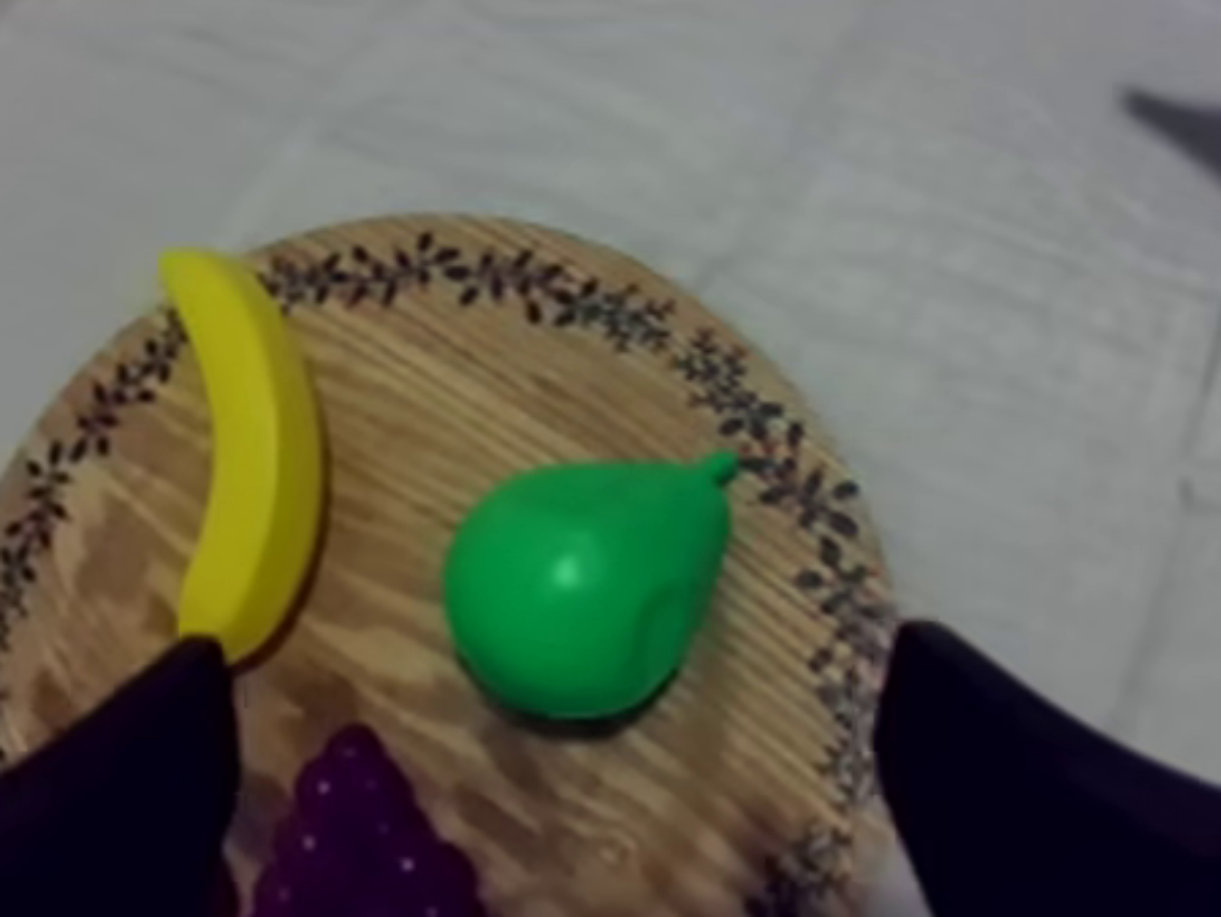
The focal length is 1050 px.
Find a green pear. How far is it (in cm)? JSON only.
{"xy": [587, 590], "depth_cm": 26.3}
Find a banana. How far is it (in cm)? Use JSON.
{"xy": [259, 484], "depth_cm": 31.2}
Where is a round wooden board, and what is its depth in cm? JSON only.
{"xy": [449, 335], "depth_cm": 35.9}
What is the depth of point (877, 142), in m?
0.374
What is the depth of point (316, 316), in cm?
36.8
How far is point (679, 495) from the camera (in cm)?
28.7
